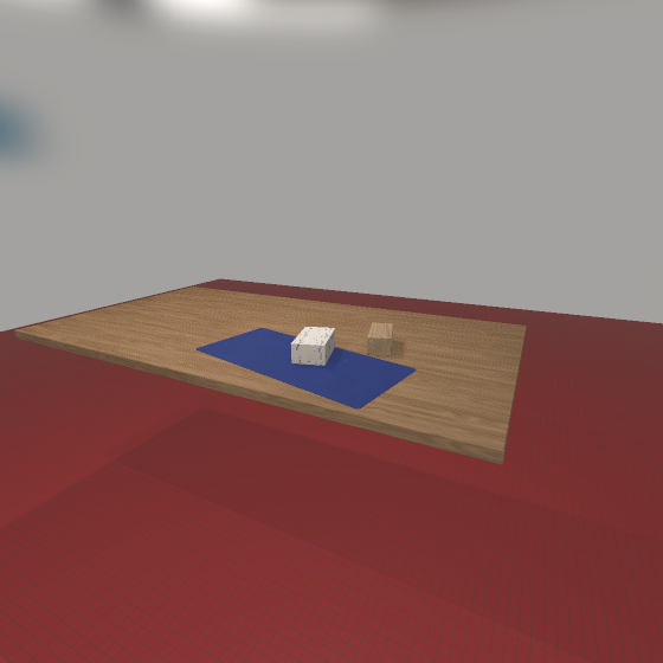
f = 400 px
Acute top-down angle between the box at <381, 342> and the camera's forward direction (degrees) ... 11
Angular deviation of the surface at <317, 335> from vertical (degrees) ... 90
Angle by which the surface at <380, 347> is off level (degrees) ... 90
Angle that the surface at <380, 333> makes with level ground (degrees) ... 2
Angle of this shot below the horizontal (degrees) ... 18
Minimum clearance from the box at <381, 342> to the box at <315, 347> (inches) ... 3.8
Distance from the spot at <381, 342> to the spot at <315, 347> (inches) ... 7.3
